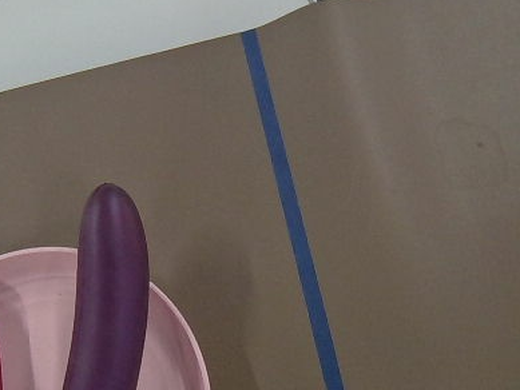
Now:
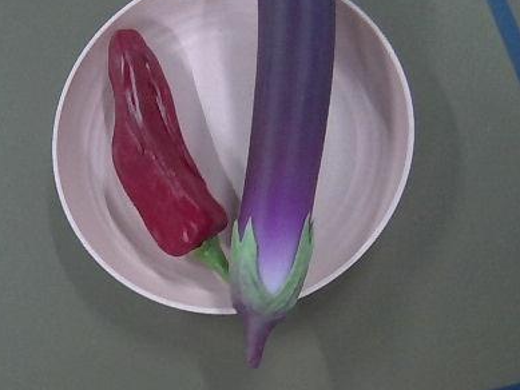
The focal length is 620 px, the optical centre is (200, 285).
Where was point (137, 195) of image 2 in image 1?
out of view
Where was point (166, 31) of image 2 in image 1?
[8, 290]
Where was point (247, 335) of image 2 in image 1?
out of view
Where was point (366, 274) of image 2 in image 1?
out of view
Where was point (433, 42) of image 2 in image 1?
[252, 333]
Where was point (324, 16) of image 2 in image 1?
[127, 335]
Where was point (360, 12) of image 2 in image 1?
[176, 314]
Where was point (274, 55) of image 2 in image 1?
[77, 366]
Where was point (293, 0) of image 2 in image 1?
[99, 318]
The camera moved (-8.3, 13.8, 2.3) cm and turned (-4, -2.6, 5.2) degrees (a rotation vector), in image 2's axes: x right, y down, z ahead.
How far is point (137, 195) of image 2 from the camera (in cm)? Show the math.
In image 1: out of view, so can't triangulate
Depth by eye ≈ 33.8 cm
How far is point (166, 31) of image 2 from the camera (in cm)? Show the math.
In image 1: (8, 290)
Lens distortion: small
Corrected for the turn = (8, 290) rotated by (4, 2.6, -5.2) degrees = (38, 263)
Disparity in y = 263 - 31 = 232 px
Pixels from centre = 263 - 285 = -22 px
Depth = (focal length * move down - pixels from centre * move ahead) / disparity = (620 * 13.8 - (-22) * 2.3) / 232 = (8556 - (-50.6)) / 232 = 8606.6 / 232 = 37.1 cm
